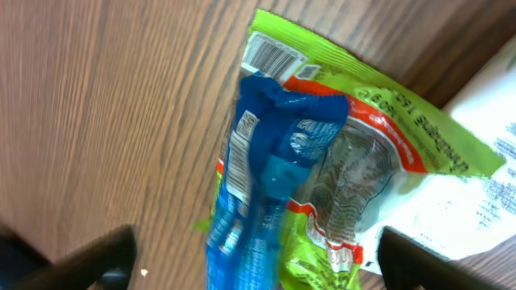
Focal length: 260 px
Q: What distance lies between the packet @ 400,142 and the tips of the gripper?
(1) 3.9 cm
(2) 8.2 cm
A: 2
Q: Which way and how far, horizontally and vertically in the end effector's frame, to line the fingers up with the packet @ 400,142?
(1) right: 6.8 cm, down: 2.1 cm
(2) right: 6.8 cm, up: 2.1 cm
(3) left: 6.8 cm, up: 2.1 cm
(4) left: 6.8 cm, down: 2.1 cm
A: 2
